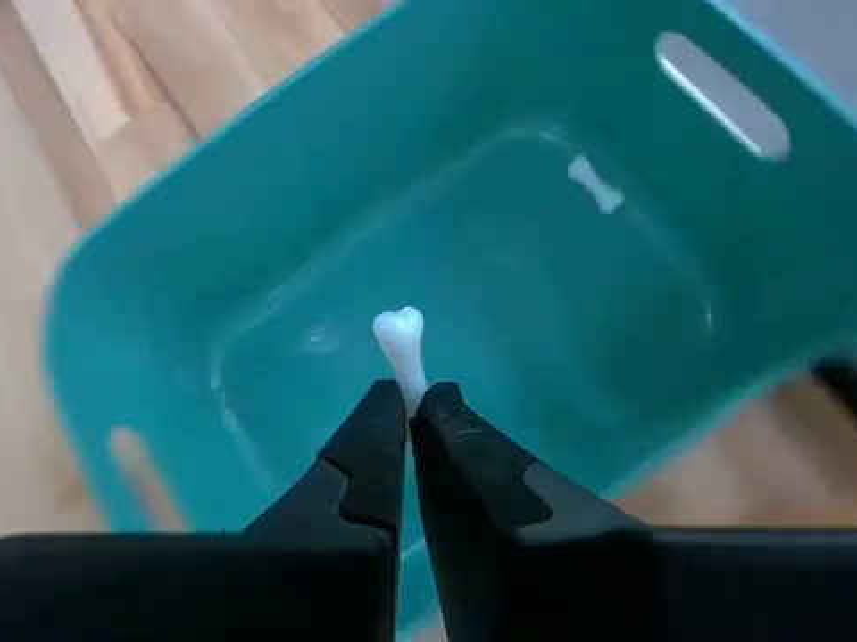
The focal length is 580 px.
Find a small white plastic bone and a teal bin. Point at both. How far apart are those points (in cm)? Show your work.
Small white plastic bone: pixel (579, 170), depth ≈ 22.0 cm
Teal bin: pixel (484, 175), depth ≈ 22.8 cm
Gap in the image plane ≈ 3.5 cm
Depth gap = 22.8 - 22.0 = 0.8 cm
Total distance = √(gap in the image plane² + depth gap²) = √(3.5² + 0.8²) = 3.6 cm
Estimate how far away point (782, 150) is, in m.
0.15
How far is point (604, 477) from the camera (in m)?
0.19
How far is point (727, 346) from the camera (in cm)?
19.3
